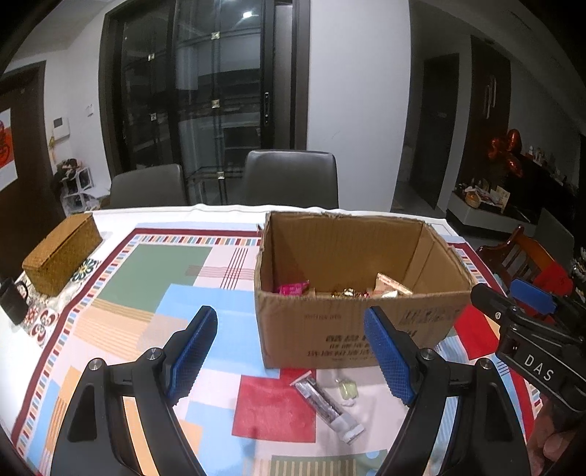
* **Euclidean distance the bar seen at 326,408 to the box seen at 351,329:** 10.7 centimetres
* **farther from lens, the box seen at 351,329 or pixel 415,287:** pixel 415,287
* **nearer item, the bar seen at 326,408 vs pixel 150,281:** the bar seen at 326,408
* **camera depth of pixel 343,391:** 23.2 centimetres
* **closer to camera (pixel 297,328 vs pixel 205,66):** pixel 297,328
